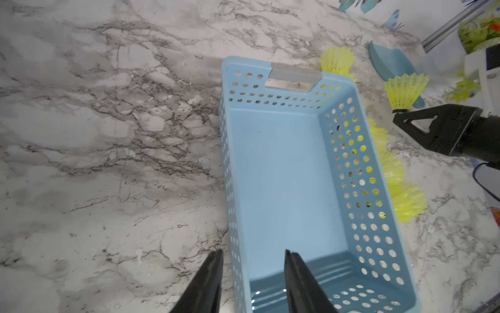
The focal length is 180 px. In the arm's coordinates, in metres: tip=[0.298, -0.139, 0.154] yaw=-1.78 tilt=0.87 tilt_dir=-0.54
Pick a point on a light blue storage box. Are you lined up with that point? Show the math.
Light blue storage box: at (308, 201)
Where the gripper would land, going straight down: (212, 241)
Gap right in the picture ≈ 0.145 m
Gap up in the picture ≈ 0.050 m
Picture right, in the arm's axes = (cos(yaw), sin(yaw)) = (cos(-1.78), sin(-1.78)) = (-0.208, -0.978)
Picture up, in the arm's axes = (-sin(yaw), cos(yaw)) = (0.978, -0.208)
Move = gap right × picture right + gap up × picture up = 0.145 × (-0.208, -0.978) + 0.050 × (0.978, -0.208) = (0.019, -0.152) m
Goal = tip + move = (0.298, -0.139) + (0.019, -0.152) = (0.317, -0.291) m
Length of the move = √(0.019² + (-0.152)²) = 0.153 m
Lined up (within 0.02 m)? 0.153 ≥ 0.02, so no
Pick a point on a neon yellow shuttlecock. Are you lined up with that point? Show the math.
Neon yellow shuttlecock: at (405, 88)
Where the gripper would land, going straight down: (212, 241)
Gap right in the picture ≈ 0.303 m
Gap up in the picture ≈ 0.227 m
Picture right, in the arm's axes = (cos(yaw), sin(yaw)) = (cos(-1.78), sin(-1.78)) = (-0.208, -0.978)
Picture up, in the arm's axes = (-sin(yaw), cos(yaw)) = (0.978, -0.208)
Move = gap right × picture right + gap up × picture up = 0.303 × (-0.208, -0.978) + 0.227 × (0.978, -0.208) = (0.159, -0.344) m
Goal = tip + move = (0.298, -0.139) + (0.159, -0.344) = (0.457, -0.483) m
Length of the move = √(0.159² + (-0.344)²) = 0.379 m
Lined up (within 0.02 m)? 0.379 ≥ 0.02, so no
